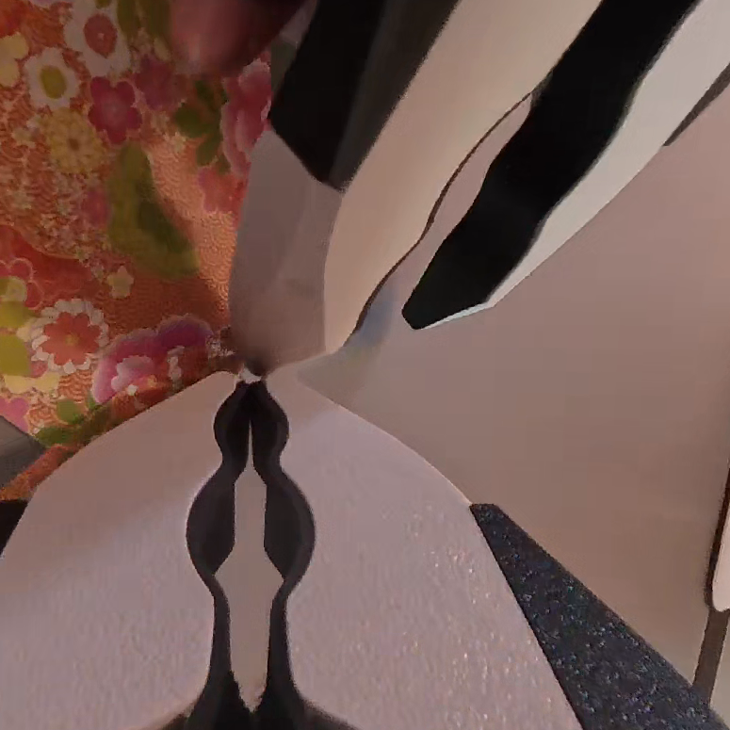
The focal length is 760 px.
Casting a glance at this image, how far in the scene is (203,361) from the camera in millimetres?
138

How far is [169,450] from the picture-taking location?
0.102 metres

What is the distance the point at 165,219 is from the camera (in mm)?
128

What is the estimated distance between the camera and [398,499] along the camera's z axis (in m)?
0.097

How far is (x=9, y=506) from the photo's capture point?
8.7cm

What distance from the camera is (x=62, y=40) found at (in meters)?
0.110

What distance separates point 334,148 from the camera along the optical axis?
9.2 cm

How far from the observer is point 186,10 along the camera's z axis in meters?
0.111
